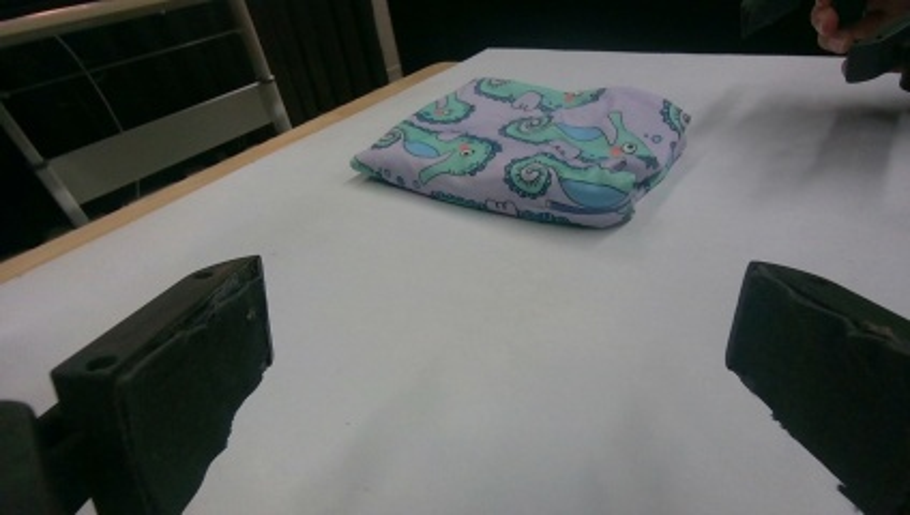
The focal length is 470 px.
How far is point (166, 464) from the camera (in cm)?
6.1
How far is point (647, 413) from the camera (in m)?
0.181
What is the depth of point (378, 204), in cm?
34.8
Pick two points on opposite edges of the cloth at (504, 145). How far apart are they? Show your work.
Actual span ≈ 21.4 cm
Endpoints: (386, 132), (672, 164)
Apparent span = √((672 − 386)² + (164 − 132)²) = 288 px
